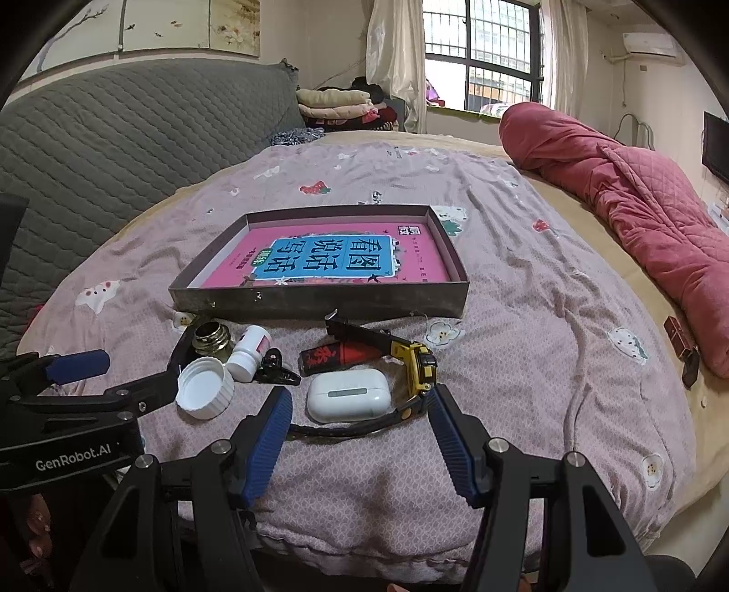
How far is the yellow watch near [417, 369] from where the picture was taken? Tell me briefly.

The z-distance from the camera to the yellow watch near [417, 369] is 7.2 in.

How far is the red tube near [342, 356] from where the picture was taken? Tell me briefly.

The z-distance from the camera to the red tube near [342, 356] is 9.0 in.

How far is the black clip near [276, 367] from where the picture was taken? Tell me briefly.

The z-distance from the camera to the black clip near [276, 367] is 8.3 in.

How far is the white earbud case near [349, 395] from where the picture was taken? Tell me briefly.

The z-distance from the camera to the white earbud case near [349, 395] is 7.4 in.

How far is point [265, 542] from where the picture was taken? Tell me briefly.

The z-distance from the camera to point [265, 542] is 5.3 in.

How far is point [441, 410] from where the picture was taken? Tell me briefly.

The z-distance from the camera to point [441, 410] is 3.9 in.

